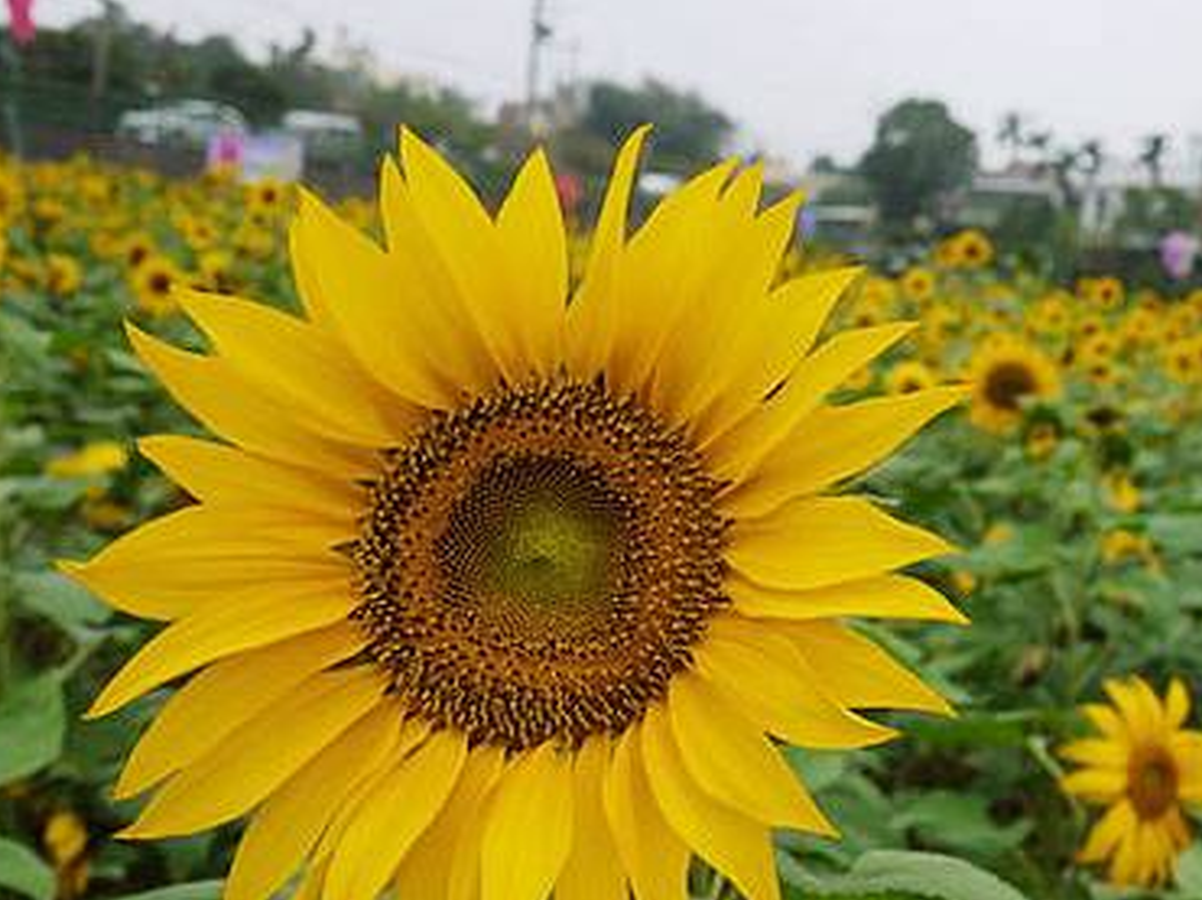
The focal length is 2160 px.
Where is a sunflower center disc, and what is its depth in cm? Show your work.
Pixel: (540, 563)
Opposite edges: (388, 687), (690, 446)
Span in pixels = √((690 − 388)² + (687 − 446)²) = 386 px
Physical span ≈ 9.0 cm
Distance = focal length × physical span / span in pixels = 2160 × 9.0 / 386 = 50.4 cm
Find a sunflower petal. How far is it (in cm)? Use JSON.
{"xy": [596, 895], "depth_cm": 47.4}
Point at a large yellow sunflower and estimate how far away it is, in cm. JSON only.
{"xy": [514, 573], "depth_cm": 50.7}
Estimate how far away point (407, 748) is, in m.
0.491
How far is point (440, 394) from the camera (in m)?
0.495
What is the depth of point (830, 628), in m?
0.469
